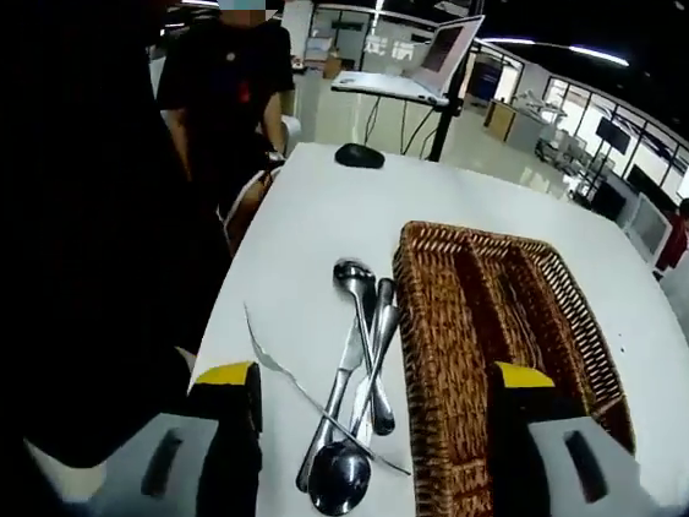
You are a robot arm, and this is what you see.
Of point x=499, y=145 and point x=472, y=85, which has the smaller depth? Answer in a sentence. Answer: Point x=499, y=145 is closer.
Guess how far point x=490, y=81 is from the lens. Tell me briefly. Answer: Somewhere near 4.22 meters.
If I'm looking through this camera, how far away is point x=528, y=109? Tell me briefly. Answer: Approximately 3.56 meters.
